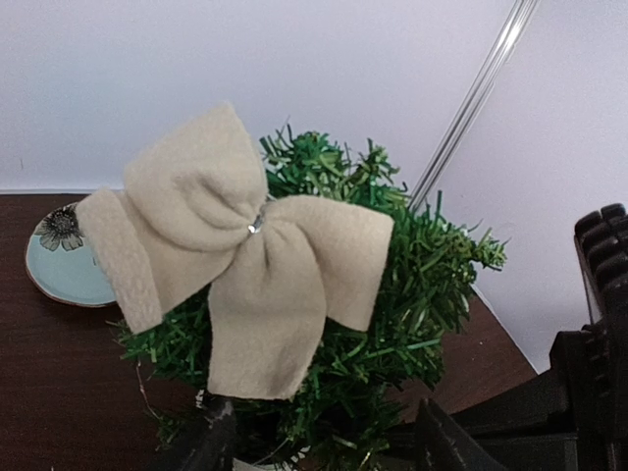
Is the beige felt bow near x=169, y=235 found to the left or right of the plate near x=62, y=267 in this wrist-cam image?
right
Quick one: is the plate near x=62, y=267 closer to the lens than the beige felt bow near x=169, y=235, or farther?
farther
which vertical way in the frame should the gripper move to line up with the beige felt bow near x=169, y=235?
up
